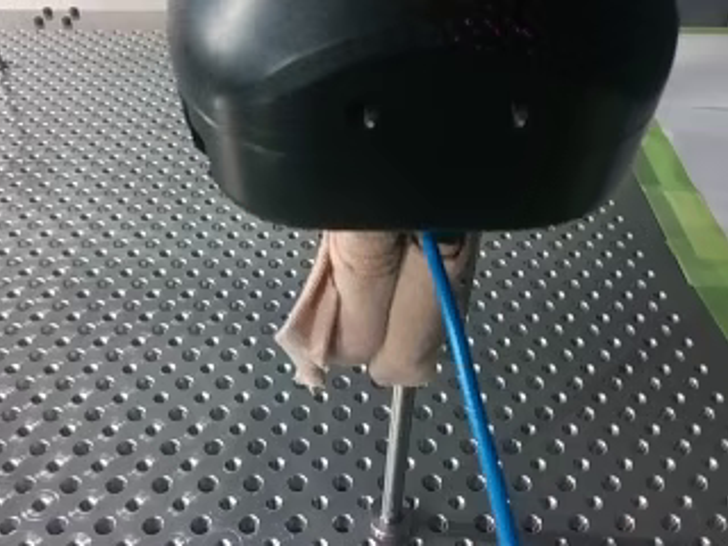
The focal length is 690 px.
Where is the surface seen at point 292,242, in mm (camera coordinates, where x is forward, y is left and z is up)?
(452, 47, 20)

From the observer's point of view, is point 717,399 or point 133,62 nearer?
point 717,399

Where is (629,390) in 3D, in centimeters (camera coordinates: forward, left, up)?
(36.2, -13.7, -6.1)

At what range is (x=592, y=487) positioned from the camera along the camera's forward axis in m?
0.313

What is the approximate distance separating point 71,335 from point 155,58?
1.306ft

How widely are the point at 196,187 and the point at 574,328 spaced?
280 millimetres

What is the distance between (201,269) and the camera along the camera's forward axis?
427 mm

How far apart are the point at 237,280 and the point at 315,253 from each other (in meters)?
0.054

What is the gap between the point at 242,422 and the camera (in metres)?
0.335

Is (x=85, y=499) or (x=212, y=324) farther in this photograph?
(x=212, y=324)

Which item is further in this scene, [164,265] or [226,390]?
[164,265]

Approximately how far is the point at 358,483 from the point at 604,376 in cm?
14.8

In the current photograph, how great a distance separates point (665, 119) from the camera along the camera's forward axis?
2.019 ft

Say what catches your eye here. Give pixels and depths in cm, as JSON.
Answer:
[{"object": "post", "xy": [396, 453], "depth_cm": 25.8}]

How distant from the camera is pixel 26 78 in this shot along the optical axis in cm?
64.0

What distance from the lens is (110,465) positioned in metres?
0.312

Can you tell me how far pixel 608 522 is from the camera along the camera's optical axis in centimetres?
30.0

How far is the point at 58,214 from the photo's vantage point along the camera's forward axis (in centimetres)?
47.2
